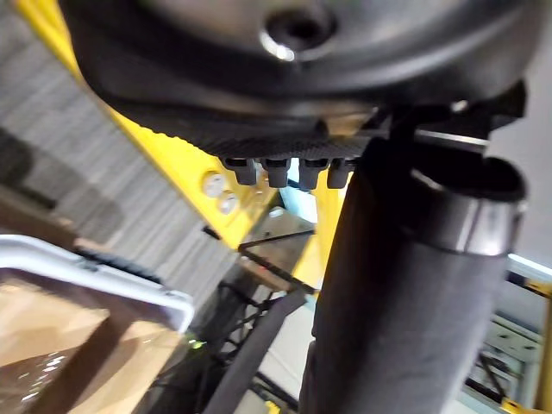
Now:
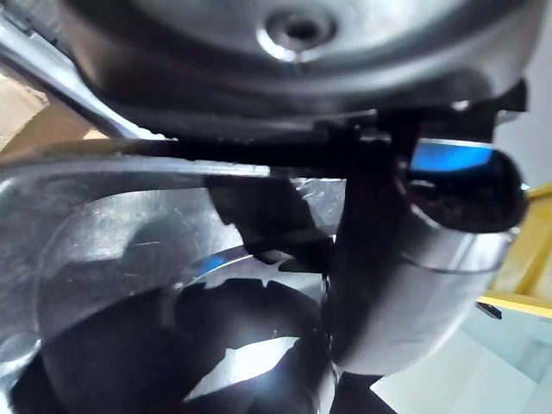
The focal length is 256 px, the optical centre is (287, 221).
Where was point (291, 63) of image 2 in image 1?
moved
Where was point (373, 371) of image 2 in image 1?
out of view
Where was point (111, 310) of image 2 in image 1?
out of view
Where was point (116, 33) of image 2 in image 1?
on the gripper
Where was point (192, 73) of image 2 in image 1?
on the gripper
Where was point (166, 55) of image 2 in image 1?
on the gripper
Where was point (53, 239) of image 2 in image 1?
out of view
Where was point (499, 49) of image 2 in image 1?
on the gripper
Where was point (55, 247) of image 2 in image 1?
out of view
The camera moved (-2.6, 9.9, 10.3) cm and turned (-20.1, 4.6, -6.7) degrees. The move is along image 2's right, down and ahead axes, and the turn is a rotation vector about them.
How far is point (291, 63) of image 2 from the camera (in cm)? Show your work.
In image 1: it moved, so can't triangulate
Estimated depth ~ 4.3 cm
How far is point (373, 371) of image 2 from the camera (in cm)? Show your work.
In image 1: out of view, so can't triangulate
Estimated depth ~ 7.2 cm
